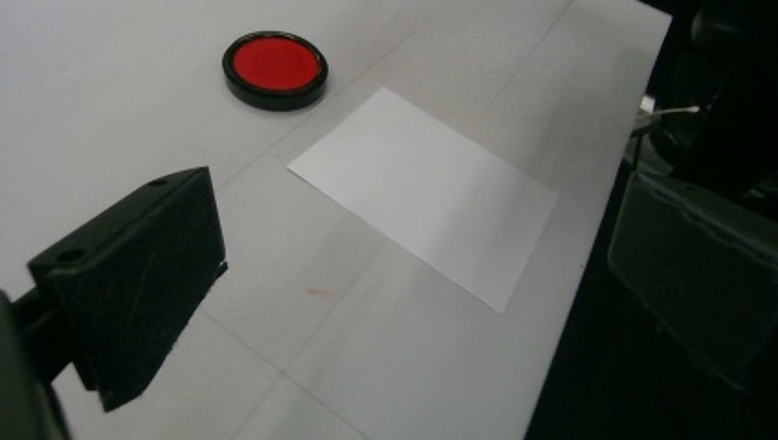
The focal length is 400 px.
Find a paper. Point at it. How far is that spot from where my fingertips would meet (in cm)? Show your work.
Where the fingertips would meet: at (406, 202), depth ≈ 10.8 cm
Paper: at (432, 193), depth ≈ 25.2 cm
Ahead = object depth - fingertip depth = 25.2 - 10.8 = 14.4 cm
Right of the fingertips ≈ 2.2 cm
Down from the fingertips ≈ -1.2 cm
Total distance = √(ahead² + right² + down²) = √(14.4² + 2.2² + (-1.2)²) = 14.6 cm
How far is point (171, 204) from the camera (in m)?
0.07
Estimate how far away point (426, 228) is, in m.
0.24
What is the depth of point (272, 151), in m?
0.24
